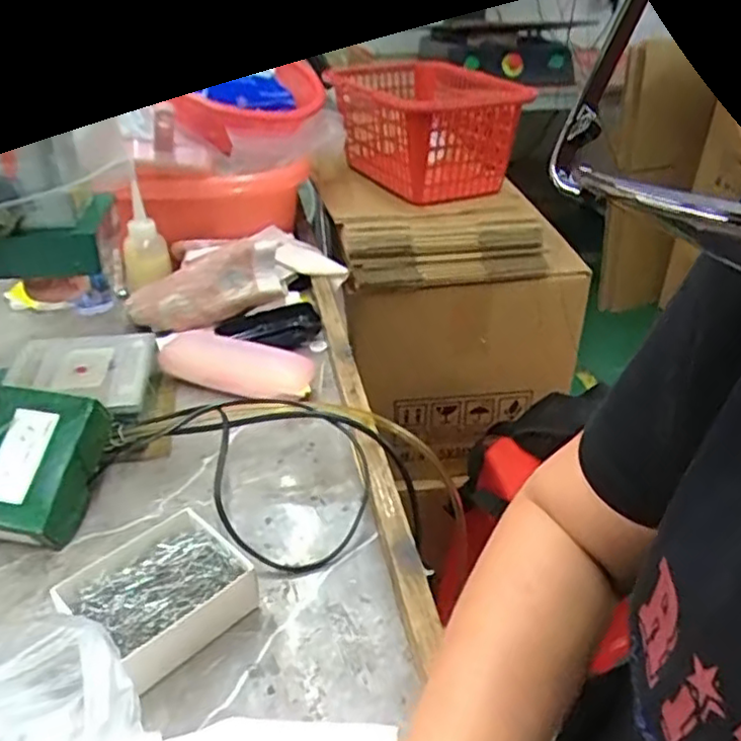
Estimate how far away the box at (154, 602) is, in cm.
43.7
